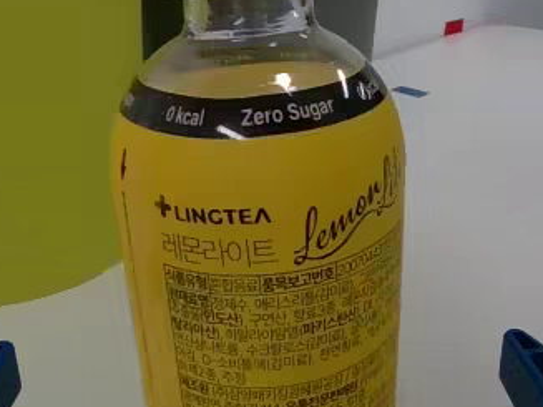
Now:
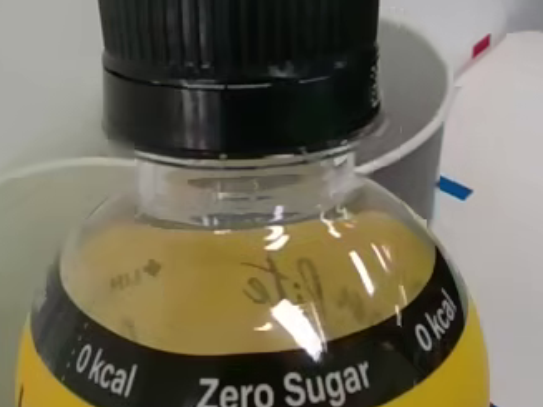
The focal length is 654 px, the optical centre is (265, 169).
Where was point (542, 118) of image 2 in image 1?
[507, 64]
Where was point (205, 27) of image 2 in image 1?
moved
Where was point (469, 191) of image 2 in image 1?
[424, 93]
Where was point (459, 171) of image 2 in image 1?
[420, 85]
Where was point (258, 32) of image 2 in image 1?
moved
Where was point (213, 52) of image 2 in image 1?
moved
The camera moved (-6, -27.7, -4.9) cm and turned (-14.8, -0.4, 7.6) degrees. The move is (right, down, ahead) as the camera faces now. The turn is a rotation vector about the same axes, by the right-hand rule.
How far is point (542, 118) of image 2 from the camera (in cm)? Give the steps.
Match in image 1: (507, 64)
Lens distortion: small
Corrected for the turn = (507, 64) rotated by (14.8, 0.4, -7.6) degrees = (504, -157)
Parallax in y = -157 - 118 = -275 px
Pixels from centre = -157 - 169 = -326 px
Depth = (focal length * move down - pixels from centre * move ahead) / parallax = (654 * (-27.7) - (-326) * (-4.9)) / (-275) = (-18115.8 - 1597.4) / (-275) = -19713.2 / (-275) = 71.7 cm
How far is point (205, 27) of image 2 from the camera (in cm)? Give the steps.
Match in image 1: it moved, so can't triangulate
Estimated depth ≈ 7.8 cm
